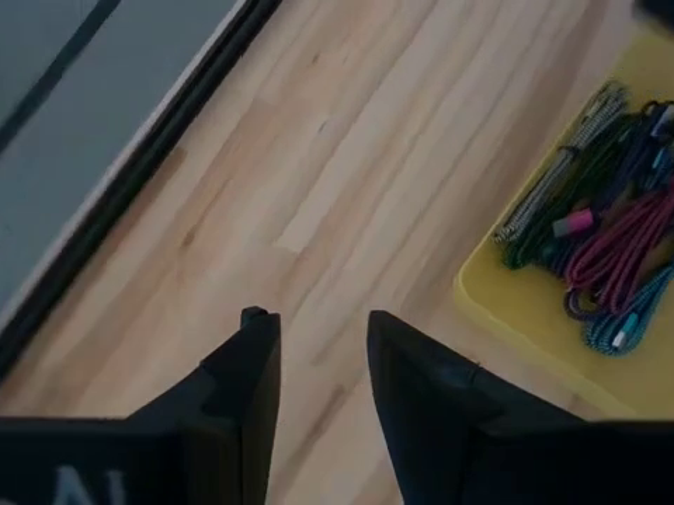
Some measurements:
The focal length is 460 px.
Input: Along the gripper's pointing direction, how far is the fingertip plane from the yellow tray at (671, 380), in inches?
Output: Approx. 7.1in.
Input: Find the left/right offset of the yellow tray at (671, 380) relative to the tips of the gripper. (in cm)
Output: About 26.7cm right.
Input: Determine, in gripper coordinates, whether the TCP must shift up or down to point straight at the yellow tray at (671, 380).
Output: You'd move down.
